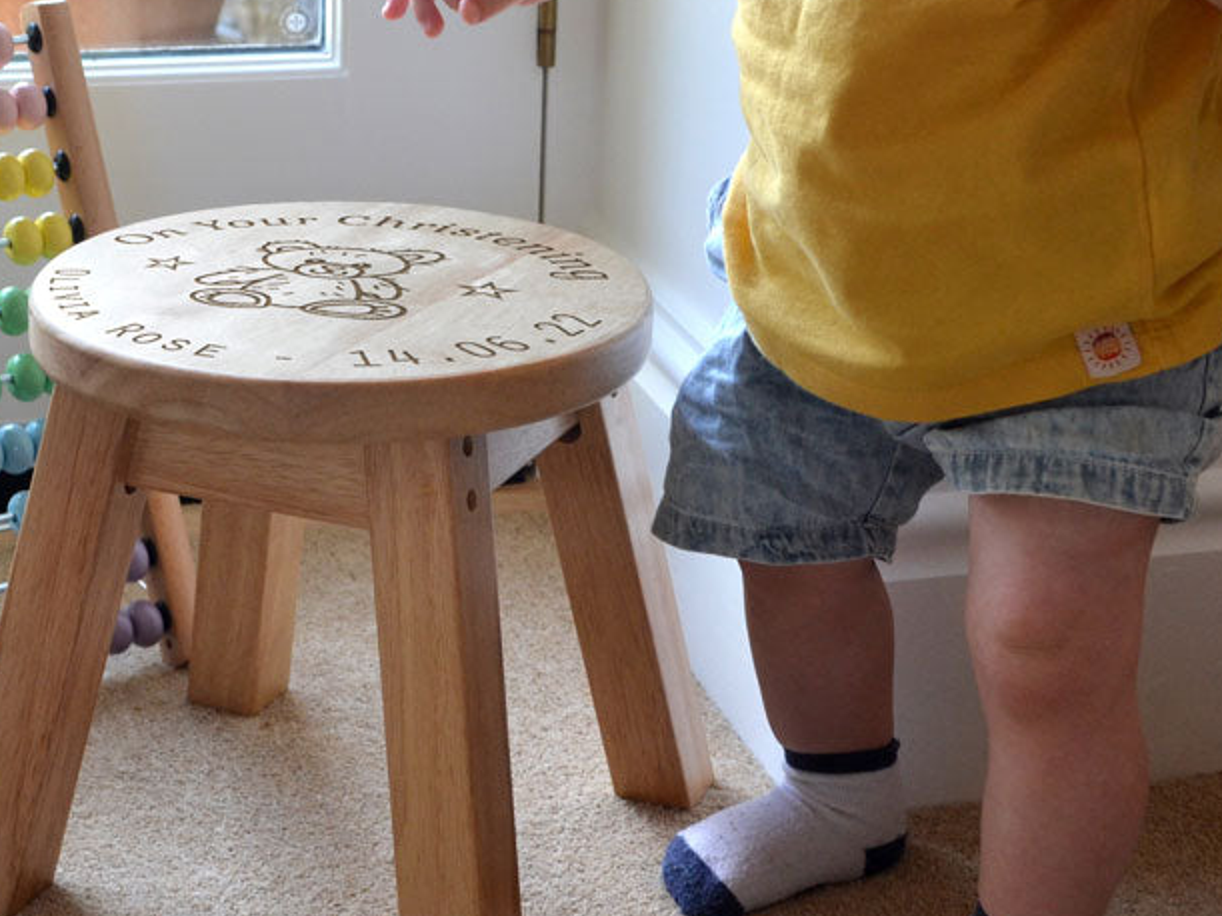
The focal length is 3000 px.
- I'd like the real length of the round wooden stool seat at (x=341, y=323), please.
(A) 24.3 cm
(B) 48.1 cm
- A
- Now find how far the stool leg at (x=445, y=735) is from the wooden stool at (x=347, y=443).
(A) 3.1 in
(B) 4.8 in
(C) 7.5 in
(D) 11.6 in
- B
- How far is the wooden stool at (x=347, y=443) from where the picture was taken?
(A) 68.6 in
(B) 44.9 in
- B
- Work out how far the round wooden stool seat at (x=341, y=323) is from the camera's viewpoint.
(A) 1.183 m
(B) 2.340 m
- A
